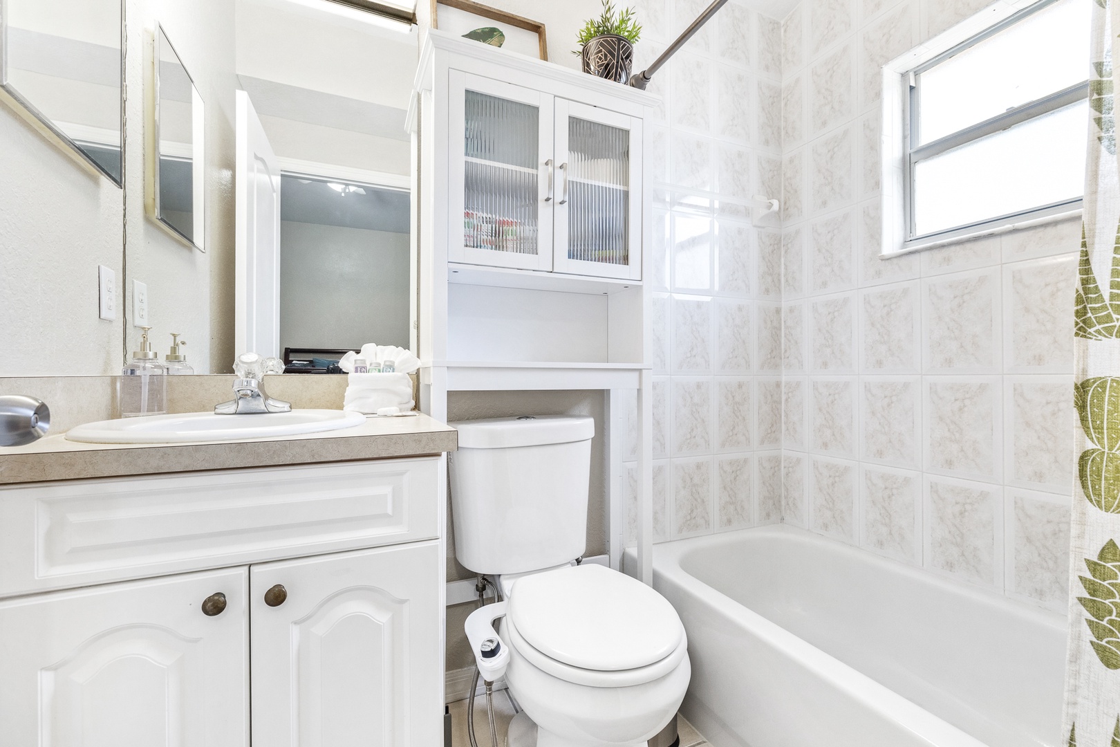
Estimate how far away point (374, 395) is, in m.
1.28
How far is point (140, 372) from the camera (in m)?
1.06
